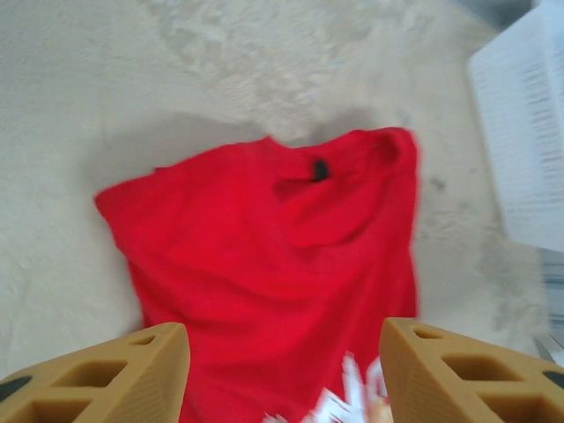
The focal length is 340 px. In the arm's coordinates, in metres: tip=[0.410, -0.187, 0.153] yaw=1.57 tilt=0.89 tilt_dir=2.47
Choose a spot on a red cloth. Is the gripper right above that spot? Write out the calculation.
Red cloth: at (283, 269)
Spot straight below the gripper: (147, 305)
Offset right in the image: about 0.081 m
Offset up in the image: about 0.021 m
Image right, in the arm's axes = (cos(yaw), sin(yaw)) = (cos(1.57), sin(1.57)) = (0.001, 1.000)
Image up, in the arm's axes = (-sin(yaw), cos(yaw)) = (-1.000, 0.001)
Move = offset right * image right + offset up * image up = 0.081 * (0.001, 1.000) + 0.021 * (-1.000, 0.001) = (-0.021, 0.081) m
New position = tip + move = (0.410, -0.187) + (-0.021, 0.081) = (0.389, -0.106) m
Distance to move = sqrt((-0.021)^2 + 0.081^2) = 0.084 m
Lined up (within 0.02 m)? 0.084 >= 0.02, so no
